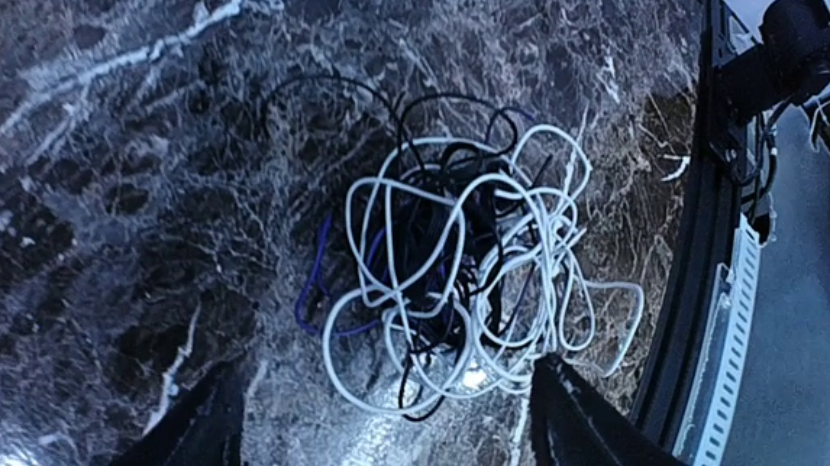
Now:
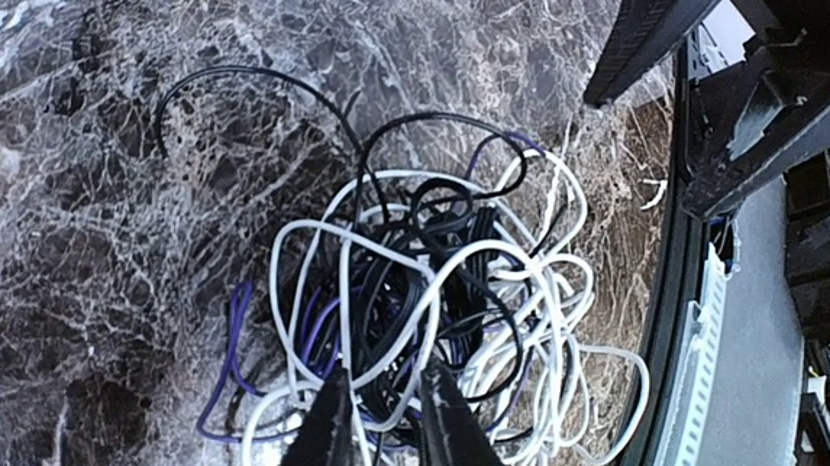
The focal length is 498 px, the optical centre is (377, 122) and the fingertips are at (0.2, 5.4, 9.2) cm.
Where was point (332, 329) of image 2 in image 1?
[383, 248]
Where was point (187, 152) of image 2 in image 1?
[283, 136]
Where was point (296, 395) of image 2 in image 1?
[365, 296]
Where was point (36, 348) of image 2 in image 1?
[180, 267]
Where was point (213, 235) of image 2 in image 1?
[303, 190]
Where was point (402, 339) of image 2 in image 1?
[435, 253]
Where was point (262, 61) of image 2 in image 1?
[333, 72]
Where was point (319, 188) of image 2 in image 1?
[378, 159]
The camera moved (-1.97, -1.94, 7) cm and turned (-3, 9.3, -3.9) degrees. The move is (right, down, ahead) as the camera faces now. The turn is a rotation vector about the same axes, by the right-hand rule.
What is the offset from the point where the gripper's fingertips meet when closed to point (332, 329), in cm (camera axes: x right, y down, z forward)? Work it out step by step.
In image 1: (383, 248)
Lens distortion: small
With the camera's turn undone = (383, 248) rotated by (3, -9.3, 3.9) degrees = (294, 219)
Shift in y = 219 - 329 = -110 px
Pixels from centre = 219 - 122 = 97 px
Depth = (focal length * move down - pixels from centre * move ahead) / shift = (498 * (-1.94) - 97 * 7) / (-110) = (-966.12 - 679) / (-110) = -1645.12 / (-110) = 15.0 cm
Right of the camera ≈ -1.4 cm
Down from the camera ≈ 6.6 cm
From the fingertips = (right, down, depth) - fingertips = (-1.4, 6.6, 15.0) - (0.2, 5.4, 9.2) = (-1.6, 1.2, 5.8) cm
Would the fingertips close on that exact spot? no
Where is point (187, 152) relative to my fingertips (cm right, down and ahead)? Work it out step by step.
In image 1: (283, 136)
Lens distortion: small
With the camera's turn undone = (283, 136) rotated by (3, -9.3, 3.9) degrees = (196, 100)
Shift in y = 100 - 152 = -52 px
Pixels from centre = 100 - 122 = -22 px
Depth = (focal length * move down - pixels from centre * move ahead) / shift = (498 * (-1.94) - (-22) * 7) / (-52) = (-966.12 - (-154)) / (-52) = -812.12 / (-52) = 15.6 cm
Right of the camera ≈ -6.3 cm
Down from the camera ≈ 1.0 cm
From the fingertips = (right, down, depth) - fingertips = (-6.3, 1.0, 15.6) - (0.2, 5.4, 9.2) = (-6.5, -4.4, 6.4) cm
Would the fingertips close on that exact spot? no
